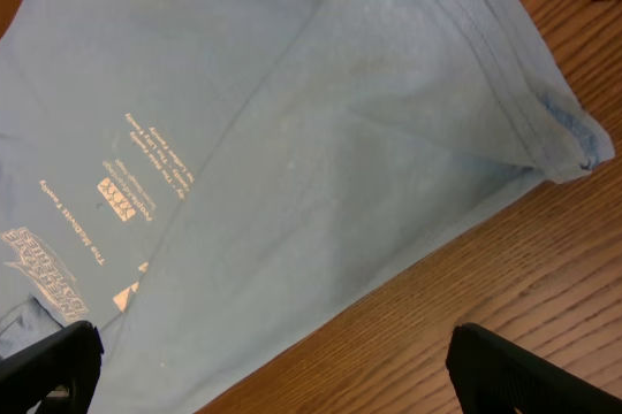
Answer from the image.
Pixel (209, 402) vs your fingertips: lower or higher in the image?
lower
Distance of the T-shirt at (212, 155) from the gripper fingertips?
roughly 20.9 centimeters
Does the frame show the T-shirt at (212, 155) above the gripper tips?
yes
